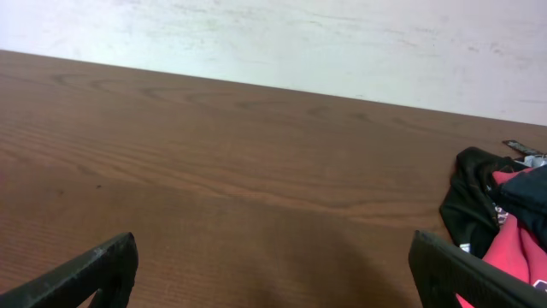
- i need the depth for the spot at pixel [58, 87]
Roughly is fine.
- It's roughly 53 centimeters from the lens.
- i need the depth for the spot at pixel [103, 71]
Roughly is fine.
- It's roughly 61 centimeters from the lens.
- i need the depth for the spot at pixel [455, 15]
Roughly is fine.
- It's roughly 49 centimeters from the lens.
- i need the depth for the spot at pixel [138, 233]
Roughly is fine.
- It's roughly 28 centimeters from the lens.
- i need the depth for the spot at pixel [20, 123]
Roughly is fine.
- It's roughly 42 centimeters from the lens.
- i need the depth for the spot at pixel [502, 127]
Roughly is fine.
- It's roughly 55 centimeters from the lens.
